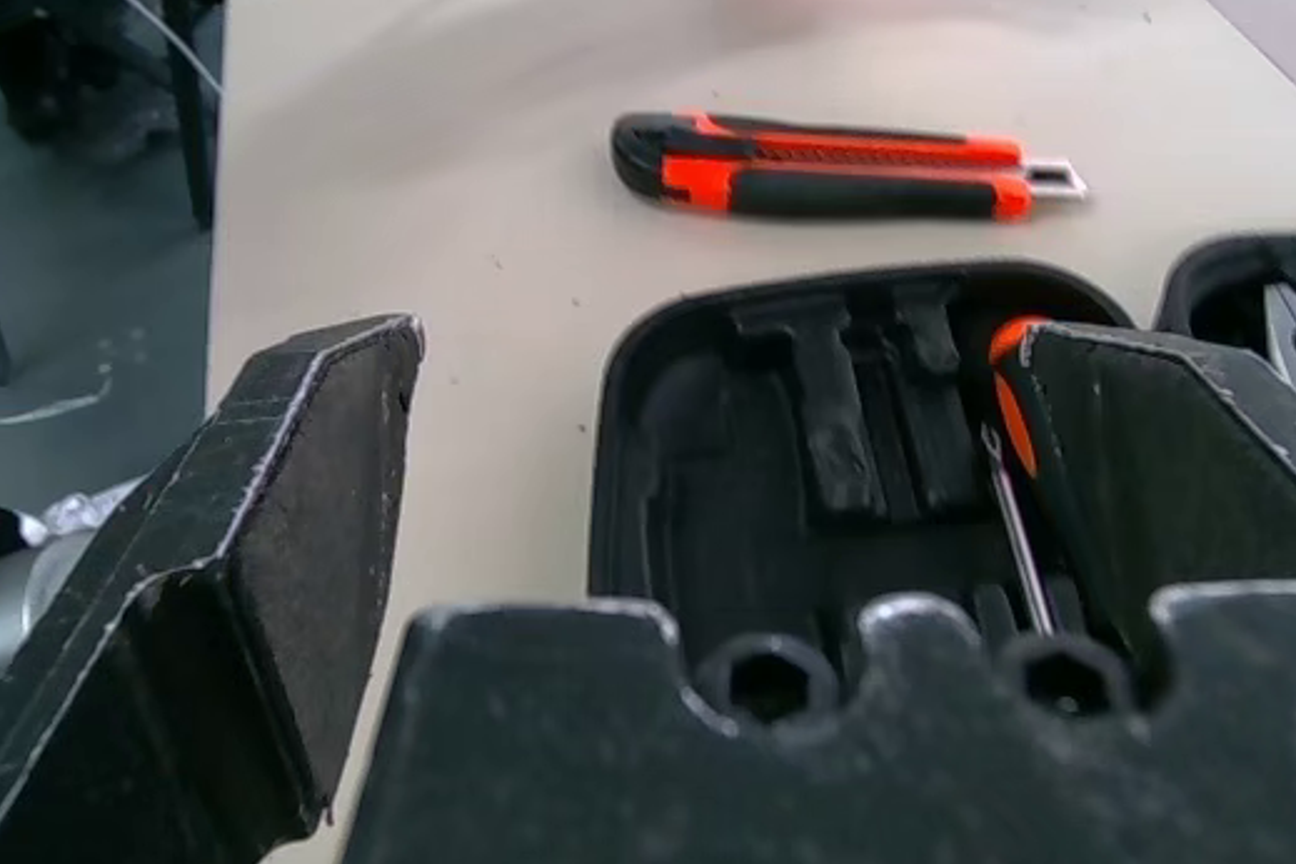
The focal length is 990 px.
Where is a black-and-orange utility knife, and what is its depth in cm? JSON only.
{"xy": [702, 161], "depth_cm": 32.2}
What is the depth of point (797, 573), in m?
0.24
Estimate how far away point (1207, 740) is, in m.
0.04
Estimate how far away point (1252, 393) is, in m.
0.07
